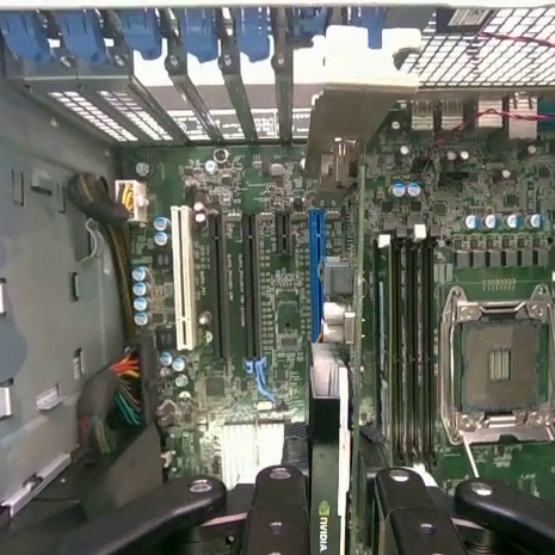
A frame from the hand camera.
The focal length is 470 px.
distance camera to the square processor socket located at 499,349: 30.0 centimetres.
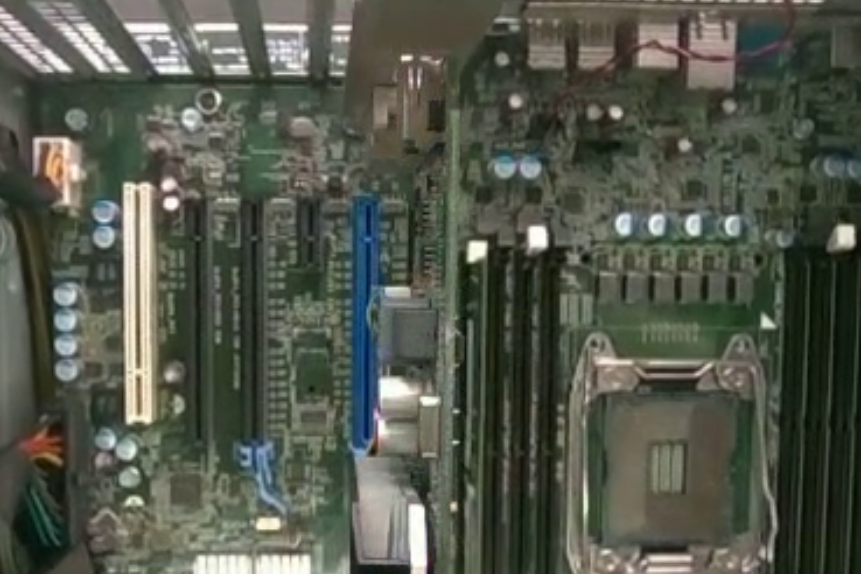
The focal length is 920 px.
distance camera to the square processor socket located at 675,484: 34.9 centimetres.
